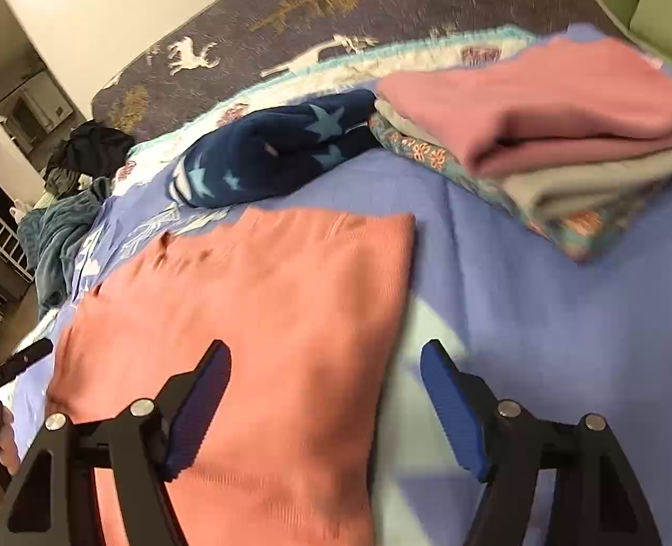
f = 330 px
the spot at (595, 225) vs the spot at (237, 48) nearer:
spot at (595, 225)
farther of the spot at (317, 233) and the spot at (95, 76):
spot at (95, 76)
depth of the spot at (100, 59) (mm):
979
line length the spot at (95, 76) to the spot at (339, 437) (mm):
1836
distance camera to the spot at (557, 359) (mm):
108
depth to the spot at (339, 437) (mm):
125
